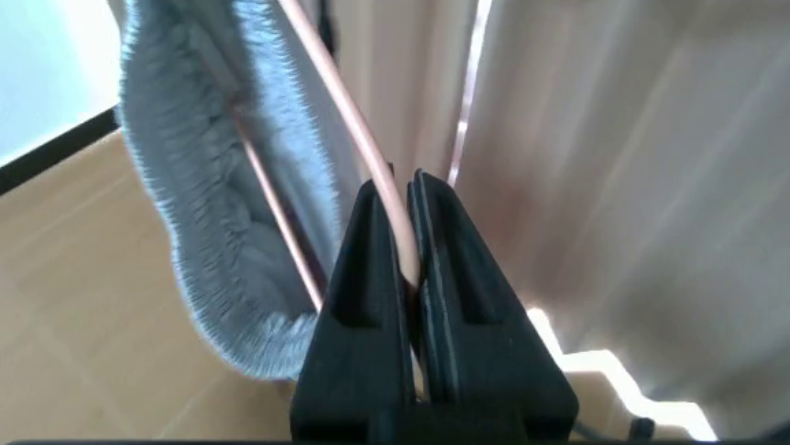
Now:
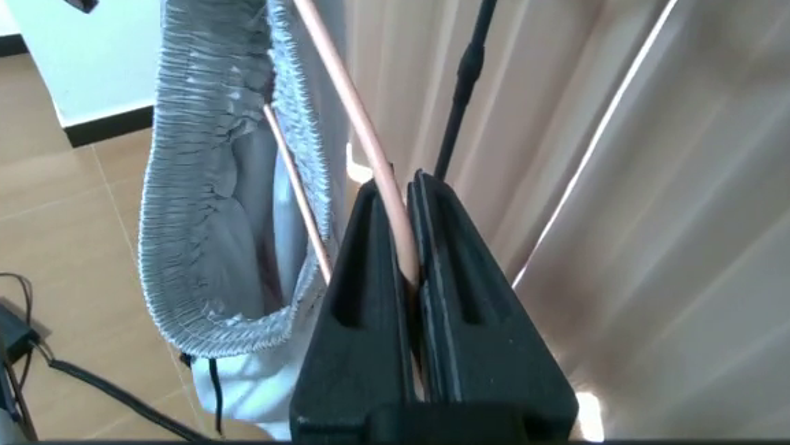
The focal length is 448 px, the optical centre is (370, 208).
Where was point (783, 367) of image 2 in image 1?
[681, 238]
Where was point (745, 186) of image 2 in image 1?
[610, 89]
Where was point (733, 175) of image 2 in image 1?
[598, 82]
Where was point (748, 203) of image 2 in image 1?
[617, 104]
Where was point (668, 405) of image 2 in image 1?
[603, 300]
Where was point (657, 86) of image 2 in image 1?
[510, 15]
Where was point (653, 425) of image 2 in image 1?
[596, 320]
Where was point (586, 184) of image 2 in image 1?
[475, 124]
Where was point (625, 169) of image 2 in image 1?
[505, 100]
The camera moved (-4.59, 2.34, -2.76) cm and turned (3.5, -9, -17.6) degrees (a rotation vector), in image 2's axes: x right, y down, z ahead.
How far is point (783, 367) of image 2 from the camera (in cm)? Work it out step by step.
Same point in image 1: (681, 238)
Lens distortion: small
With the camera's turn undone = (681, 238) rotated by (-3.5, 9, 17.6) degrees = (770, 390)
Parallax in y = 390 - 367 = 23 px
Pixels from centre = 390 - 208 = 182 px
Depth = (focal length * move down - pixels from centre * move ahead) / parallax = (448 * 2.34 - 182 * (-2.76)) / 23 = (1048.32 - (-502.32)) / 23 = 1550.64 / 23 = 67.4 cm
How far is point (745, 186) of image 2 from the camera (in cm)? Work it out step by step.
Same point in image 1: (610, 89)
Lens distortion: small
With the camera's turn undone = (610, 89) rotated by (-3.5, 9, 17.6) degrees = (730, 203)
Parallax in y = 203 - 186 = 17 px
Pixels from centre = 203 - 208 = -5 px
Depth = (focal length * move down - pixels from centre * move ahead) / parallax = (448 * 2.34 - (-5) * (-2.76)) / 17 = (1048.32 - 13.8) / 17 = 1034.52 / 17 = 60.9 cm
